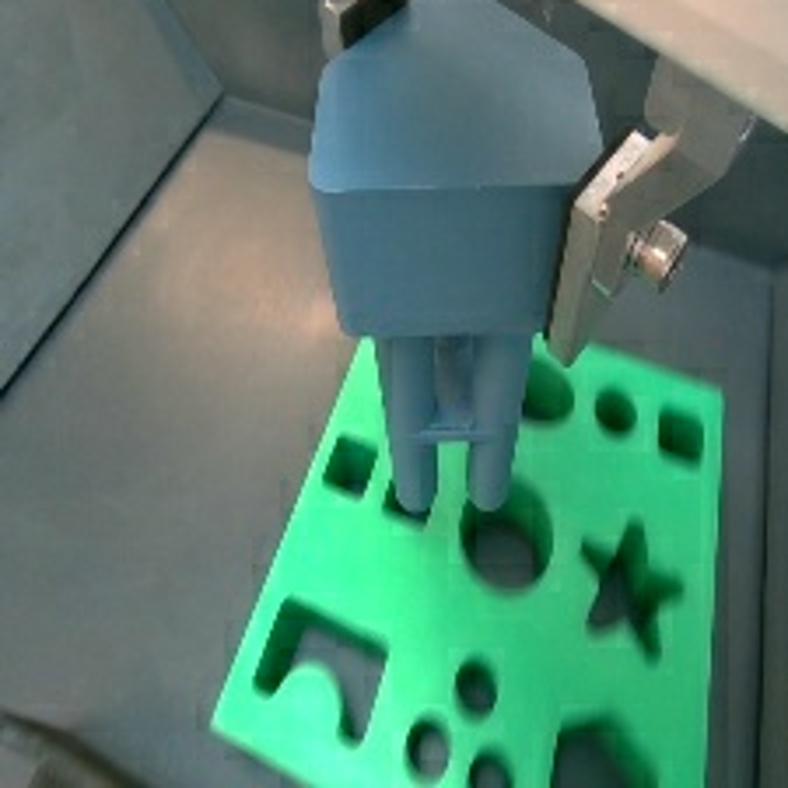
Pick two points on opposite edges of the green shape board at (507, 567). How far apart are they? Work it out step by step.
Actual span: about 24.0 cm
Opposite edges: (276, 561), (713, 573)
Span in the image = sqrt((713 - 276)^2 + (573 - 561)^2) = 437 px
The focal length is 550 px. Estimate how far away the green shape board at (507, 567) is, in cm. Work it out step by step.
Depth = focal length * actual span / span in the image = 550 * 24.0 / 437 = 30.2 cm
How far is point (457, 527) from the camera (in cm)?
31.0
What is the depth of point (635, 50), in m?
0.39
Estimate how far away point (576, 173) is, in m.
0.11
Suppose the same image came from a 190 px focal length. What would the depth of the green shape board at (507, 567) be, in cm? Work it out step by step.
Depth = focal length * actual span / span in the image = 190 * 24.0 / 437 = 10.4 cm
